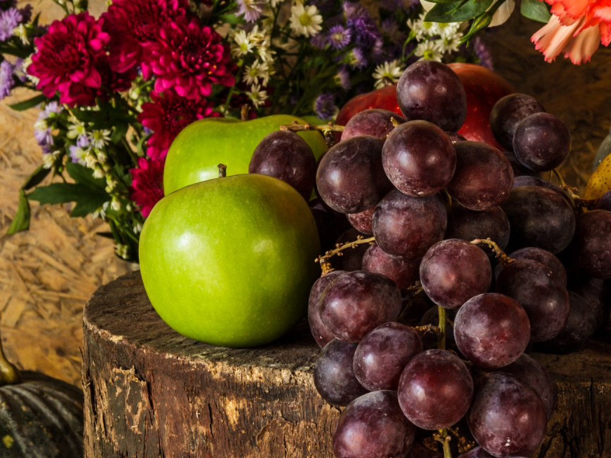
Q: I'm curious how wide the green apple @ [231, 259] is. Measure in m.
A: 0.077 m
